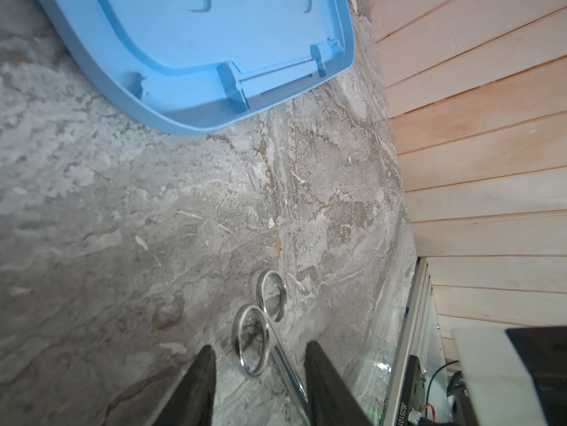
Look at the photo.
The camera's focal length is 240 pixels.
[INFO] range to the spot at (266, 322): 5.3 inches
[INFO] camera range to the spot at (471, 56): 15.2 inches
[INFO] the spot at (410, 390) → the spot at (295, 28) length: 16.0 inches
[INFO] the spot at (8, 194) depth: 2.3 inches
